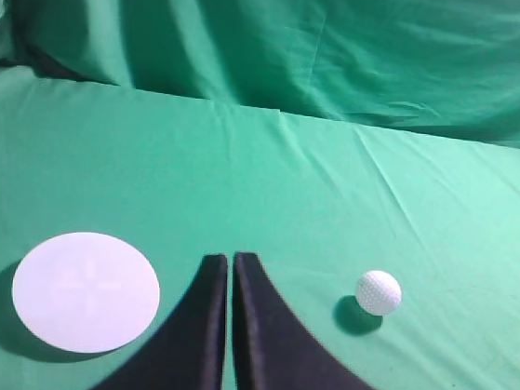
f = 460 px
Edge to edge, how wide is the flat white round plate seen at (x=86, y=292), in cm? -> 11.6cm.
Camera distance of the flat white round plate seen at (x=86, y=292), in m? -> 0.376m.
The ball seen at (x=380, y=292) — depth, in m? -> 0.406m.
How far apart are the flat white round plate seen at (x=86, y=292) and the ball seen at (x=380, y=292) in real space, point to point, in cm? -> 25.2cm.
